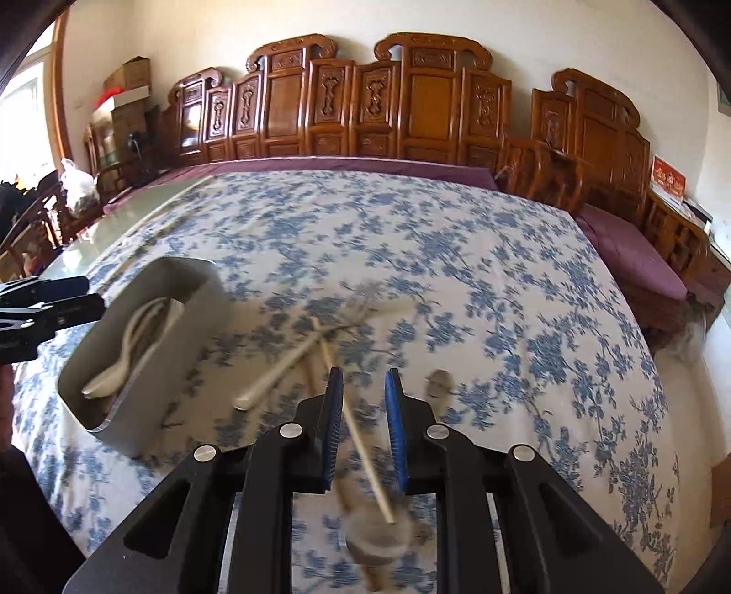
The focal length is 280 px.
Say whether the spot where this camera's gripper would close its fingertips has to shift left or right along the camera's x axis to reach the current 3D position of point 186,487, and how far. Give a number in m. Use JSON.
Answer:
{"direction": "left", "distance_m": 0.046}

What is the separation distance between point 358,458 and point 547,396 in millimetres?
171

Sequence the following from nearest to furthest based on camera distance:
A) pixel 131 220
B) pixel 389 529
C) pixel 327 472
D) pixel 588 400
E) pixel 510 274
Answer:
pixel 327 472 → pixel 389 529 → pixel 588 400 → pixel 510 274 → pixel 131 220

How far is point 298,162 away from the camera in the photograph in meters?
1.094

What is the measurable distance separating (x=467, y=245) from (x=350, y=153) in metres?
1.020

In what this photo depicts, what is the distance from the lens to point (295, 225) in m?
0.417

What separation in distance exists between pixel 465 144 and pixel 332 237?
0.984 meters

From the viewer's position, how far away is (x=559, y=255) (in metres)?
0.372

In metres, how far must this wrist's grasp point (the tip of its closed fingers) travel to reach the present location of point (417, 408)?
0.043

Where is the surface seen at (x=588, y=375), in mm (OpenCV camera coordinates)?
(229, 68, 214)

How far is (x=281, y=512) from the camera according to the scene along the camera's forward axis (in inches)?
1.86

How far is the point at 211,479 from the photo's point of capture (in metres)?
0.053

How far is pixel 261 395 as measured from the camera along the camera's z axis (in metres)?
0.213

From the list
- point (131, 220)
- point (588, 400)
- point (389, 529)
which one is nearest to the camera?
point (389, 529)

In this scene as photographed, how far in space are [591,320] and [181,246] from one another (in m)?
0.615

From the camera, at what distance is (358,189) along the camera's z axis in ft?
1.721

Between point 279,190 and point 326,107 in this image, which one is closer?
point 279,190

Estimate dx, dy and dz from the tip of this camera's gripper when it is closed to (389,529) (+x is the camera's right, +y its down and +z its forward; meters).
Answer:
(0.016, 0.105, 0.010)

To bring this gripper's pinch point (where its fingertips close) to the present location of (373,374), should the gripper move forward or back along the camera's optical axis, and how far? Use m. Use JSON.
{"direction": "forward", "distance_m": 0.100}

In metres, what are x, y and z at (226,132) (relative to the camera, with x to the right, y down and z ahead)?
(-0.778, -0.994, 1.226)

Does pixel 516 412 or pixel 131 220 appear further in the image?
pixel 131 220

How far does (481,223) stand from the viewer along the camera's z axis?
43.1 centimetres

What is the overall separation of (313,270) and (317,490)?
0.951 ft

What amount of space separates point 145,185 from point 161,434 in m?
1.739

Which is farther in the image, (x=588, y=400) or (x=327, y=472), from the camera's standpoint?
(x=588, y=400)

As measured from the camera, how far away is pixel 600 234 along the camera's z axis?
60.5cm

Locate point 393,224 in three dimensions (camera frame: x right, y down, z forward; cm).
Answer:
(4.5, -12.8, 41.6)
